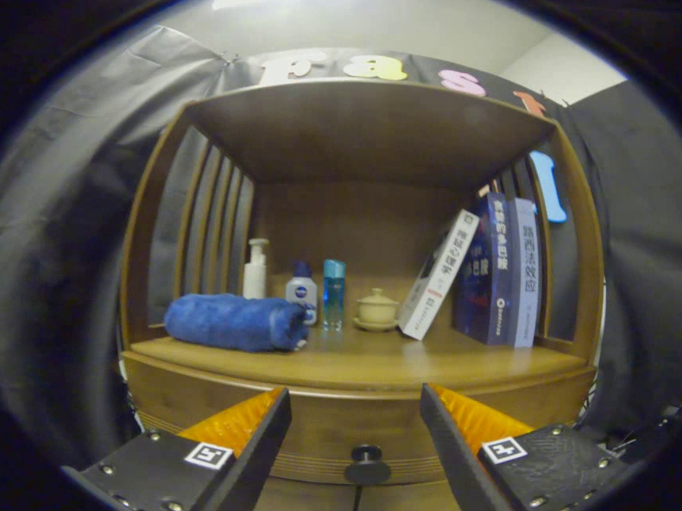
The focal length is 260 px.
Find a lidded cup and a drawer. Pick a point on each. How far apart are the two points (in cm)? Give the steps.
Lidded cup: pixel (376, 309), depth ~ 44.4 cm
Drawer: pixel (350, 439), depth ~ 18.3 cm
Gap across the image ~ 11.3 cm
Depth gap = 44.4 - 18.3 = 26.1 cm
Straight-line distance = sqrt(gap across the image**2 + depth gap**2) = sqrt(11.3**2 + 26.1**2) = 28.4 cm
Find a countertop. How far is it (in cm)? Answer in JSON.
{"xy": [358, 360], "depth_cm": 26.7}
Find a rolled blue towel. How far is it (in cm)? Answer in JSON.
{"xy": [236, 321], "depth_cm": 26.0}
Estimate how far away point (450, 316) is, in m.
0.53
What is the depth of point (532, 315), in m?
0.31
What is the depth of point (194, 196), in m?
0.30
